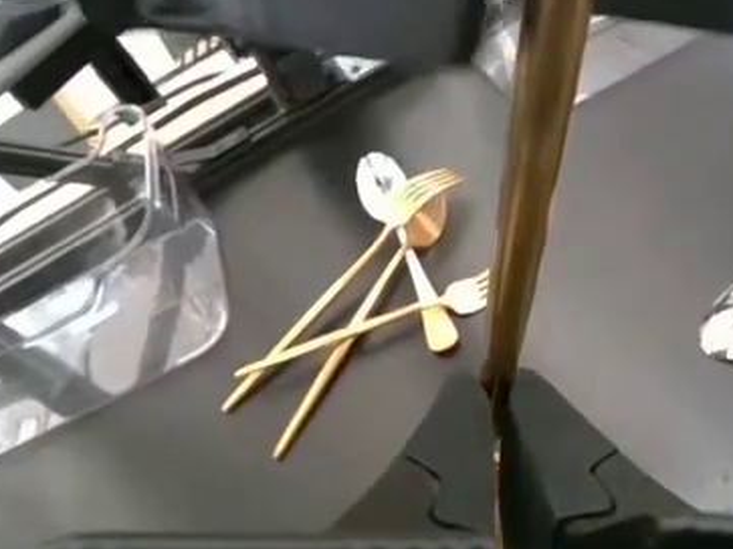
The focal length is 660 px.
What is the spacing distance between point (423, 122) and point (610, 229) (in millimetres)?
194

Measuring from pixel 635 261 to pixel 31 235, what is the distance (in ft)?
1.614

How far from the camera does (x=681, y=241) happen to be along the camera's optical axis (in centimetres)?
36.2

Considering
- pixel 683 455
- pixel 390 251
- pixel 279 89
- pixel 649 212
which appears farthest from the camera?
pixel 279 89

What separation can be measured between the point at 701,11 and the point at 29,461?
0.485 meters

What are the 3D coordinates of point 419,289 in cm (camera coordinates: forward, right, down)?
(41.0, 3.4, 1.0)

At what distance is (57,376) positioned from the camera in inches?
19.42

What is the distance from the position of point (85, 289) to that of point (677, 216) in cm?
44.5

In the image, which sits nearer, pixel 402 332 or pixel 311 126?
pixel 402 332

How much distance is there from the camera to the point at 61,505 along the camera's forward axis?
0.419 m

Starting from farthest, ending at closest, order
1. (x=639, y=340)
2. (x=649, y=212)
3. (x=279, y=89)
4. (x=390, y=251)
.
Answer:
(x=279, y=89) → (x=390, y=251) → (x=649, y=212) → (x=639, y=340)

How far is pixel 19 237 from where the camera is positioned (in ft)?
1.924

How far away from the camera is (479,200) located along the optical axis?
0.446m

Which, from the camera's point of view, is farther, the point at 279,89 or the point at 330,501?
the point at 279,89

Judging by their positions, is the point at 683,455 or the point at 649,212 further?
the point at 649,212

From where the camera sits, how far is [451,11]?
66 mm

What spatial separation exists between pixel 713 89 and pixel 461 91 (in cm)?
19.0

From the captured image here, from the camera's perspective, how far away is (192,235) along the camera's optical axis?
53.7 cm

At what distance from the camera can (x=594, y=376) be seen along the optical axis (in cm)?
33.2

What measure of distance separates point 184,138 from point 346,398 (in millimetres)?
333

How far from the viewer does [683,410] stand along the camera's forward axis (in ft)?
0.994

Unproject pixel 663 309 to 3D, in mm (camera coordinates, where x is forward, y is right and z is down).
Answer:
(341, 160, 19)

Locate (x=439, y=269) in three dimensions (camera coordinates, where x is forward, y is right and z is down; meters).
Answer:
(0.420, 0.048, -0.003)
